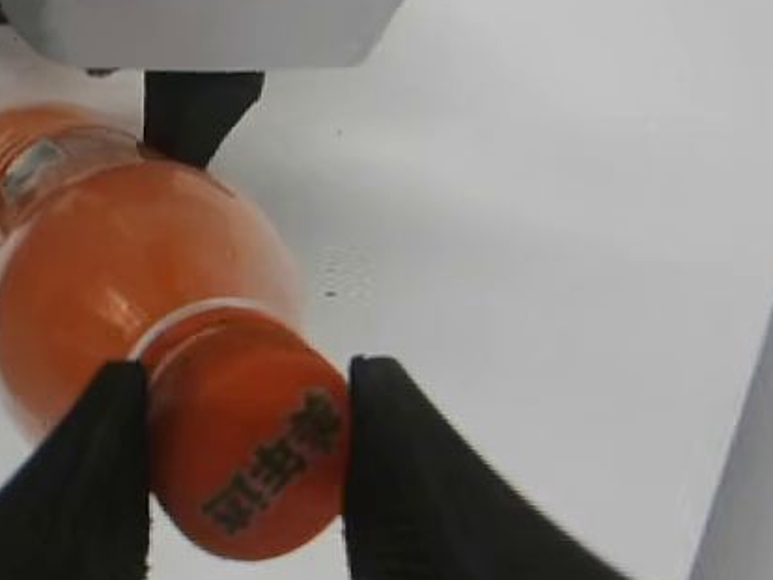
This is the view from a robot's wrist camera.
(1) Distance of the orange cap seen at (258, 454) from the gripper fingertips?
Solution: approx. 0.3 in
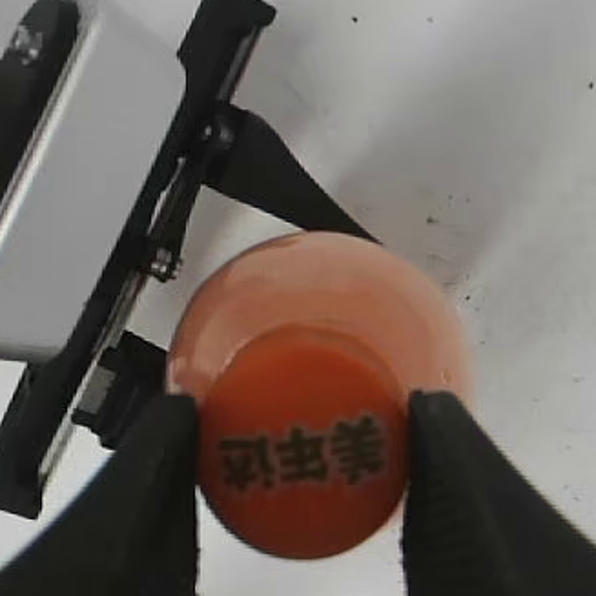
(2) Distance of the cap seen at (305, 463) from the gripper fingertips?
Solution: approx. 0.2 in
